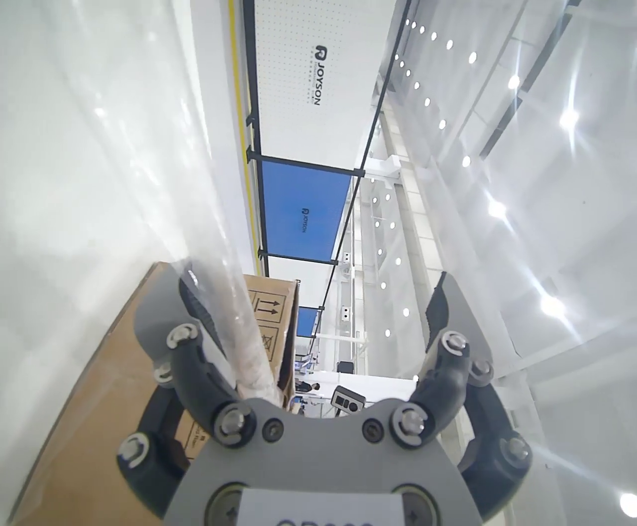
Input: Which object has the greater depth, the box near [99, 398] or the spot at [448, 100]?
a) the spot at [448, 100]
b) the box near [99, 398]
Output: a
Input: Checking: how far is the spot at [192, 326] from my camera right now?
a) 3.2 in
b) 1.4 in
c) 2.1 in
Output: a
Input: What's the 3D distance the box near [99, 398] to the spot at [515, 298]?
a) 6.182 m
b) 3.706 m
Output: a
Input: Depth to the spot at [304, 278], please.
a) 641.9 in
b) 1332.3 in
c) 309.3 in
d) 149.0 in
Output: d
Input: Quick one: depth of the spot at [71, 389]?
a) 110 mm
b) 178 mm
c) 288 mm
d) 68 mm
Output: b
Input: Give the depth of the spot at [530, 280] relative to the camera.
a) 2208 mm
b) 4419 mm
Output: b
